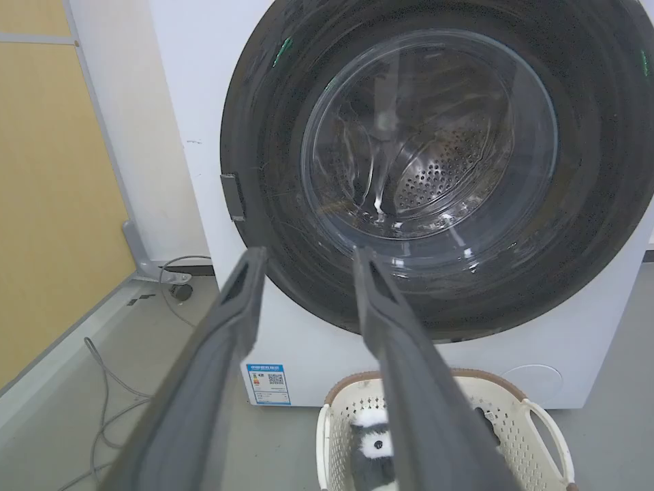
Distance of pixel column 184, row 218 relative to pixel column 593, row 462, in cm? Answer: Roughly 113.8 centimetres.
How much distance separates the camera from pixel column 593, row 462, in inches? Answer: Roughly 21.1 inches.
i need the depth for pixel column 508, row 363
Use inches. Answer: Roughly 21.5 inches.
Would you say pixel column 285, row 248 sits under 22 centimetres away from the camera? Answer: Nope.
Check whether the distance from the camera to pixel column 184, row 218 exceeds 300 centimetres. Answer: Nope.
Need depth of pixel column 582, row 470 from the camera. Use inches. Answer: Roughly 20.7 inches.
